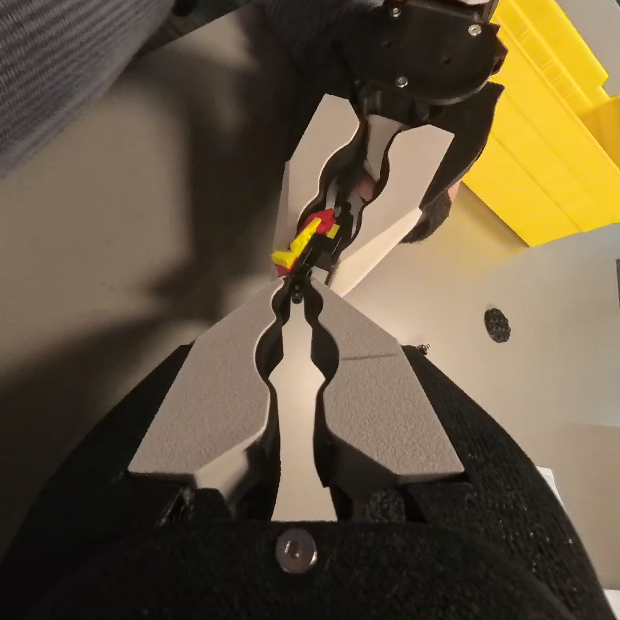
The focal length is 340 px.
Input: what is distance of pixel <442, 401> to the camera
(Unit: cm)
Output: 8.0 cm.
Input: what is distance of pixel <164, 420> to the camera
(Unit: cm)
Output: 7.3 cm.
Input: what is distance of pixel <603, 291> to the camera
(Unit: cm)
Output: 50.1 cm.
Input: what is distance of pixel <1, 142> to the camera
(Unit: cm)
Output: 12.2 cm.
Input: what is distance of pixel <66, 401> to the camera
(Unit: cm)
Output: 13.3 cm.
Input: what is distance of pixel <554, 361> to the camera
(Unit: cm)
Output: 36.3 cm.
